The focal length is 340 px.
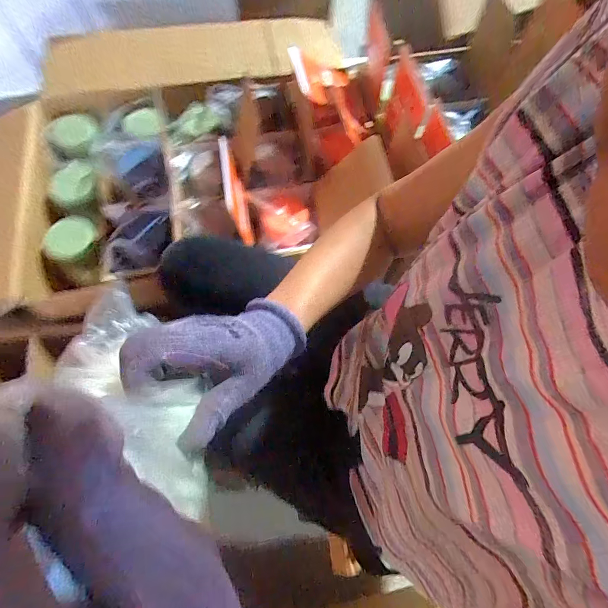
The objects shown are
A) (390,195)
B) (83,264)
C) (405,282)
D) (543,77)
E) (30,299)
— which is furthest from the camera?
(83,264)

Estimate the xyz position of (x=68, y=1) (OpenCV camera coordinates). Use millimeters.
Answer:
(-720, -923, 1045)

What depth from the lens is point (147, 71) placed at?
3.215 ft

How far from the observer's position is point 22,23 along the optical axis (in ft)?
3.877

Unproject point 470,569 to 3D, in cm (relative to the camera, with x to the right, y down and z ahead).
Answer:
(11.3, 18.0, 23.2)

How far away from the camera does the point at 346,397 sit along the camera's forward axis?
42.0 cm

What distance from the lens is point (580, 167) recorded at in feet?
0.648

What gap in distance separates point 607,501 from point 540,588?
0.070 meters

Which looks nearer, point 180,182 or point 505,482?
point 505,482

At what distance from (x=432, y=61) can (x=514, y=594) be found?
3.274 ft

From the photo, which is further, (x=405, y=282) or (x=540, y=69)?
(x=405, y=282)

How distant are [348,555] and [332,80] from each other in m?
0.930

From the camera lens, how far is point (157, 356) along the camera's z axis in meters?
0.210

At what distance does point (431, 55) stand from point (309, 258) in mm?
774

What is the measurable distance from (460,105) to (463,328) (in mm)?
806

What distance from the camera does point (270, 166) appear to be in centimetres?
78.9

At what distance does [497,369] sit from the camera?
222mm

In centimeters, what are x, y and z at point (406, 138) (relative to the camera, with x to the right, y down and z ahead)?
(24.1, -38.7, 80.3)

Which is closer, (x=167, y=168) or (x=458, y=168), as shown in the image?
(x=458, y=168)

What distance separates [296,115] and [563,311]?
75.0 centimetres

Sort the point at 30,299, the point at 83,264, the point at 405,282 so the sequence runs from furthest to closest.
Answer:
the point at 83,264
the point at 30,299
the point at 405,282

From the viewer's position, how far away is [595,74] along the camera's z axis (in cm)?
19.4

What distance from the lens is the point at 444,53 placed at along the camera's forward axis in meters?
0.843
